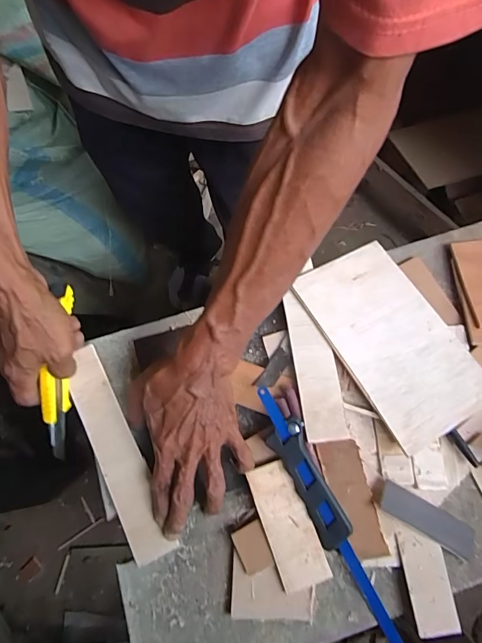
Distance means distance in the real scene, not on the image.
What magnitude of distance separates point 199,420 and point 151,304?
2.483 ft

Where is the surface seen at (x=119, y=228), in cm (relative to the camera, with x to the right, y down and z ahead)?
(-30.2, -23.2, 98.9)

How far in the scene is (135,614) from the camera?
0.363 meters

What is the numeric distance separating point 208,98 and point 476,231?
35.7 cm

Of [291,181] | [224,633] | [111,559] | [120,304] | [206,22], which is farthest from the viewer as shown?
[120,304]

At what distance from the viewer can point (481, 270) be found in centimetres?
46.1

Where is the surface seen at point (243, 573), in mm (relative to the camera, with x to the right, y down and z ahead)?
(2, 234, 369)

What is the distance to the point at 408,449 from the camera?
1.260 ft

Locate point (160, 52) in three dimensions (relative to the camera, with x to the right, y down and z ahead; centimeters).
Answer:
(-6.9, -23.3, 34.4)

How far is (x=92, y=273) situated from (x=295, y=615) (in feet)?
2.779

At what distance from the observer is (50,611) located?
818mm

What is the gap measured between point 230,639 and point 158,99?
520 millimetres

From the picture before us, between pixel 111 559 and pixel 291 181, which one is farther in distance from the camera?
pixel 111 559

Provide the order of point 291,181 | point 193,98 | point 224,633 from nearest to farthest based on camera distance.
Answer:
point 291,181 < point 224,633 < point 193,98

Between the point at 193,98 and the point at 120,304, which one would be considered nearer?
the point at 193,98

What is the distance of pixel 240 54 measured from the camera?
0.370 m

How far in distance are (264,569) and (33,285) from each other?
1.058 feet

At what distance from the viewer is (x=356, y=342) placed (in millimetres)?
423

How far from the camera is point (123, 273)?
1.045 metres

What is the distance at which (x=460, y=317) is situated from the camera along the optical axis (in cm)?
45.1

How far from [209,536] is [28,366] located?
0.760ft

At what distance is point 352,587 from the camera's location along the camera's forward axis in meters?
0.371

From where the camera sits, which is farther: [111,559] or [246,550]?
[111,559]
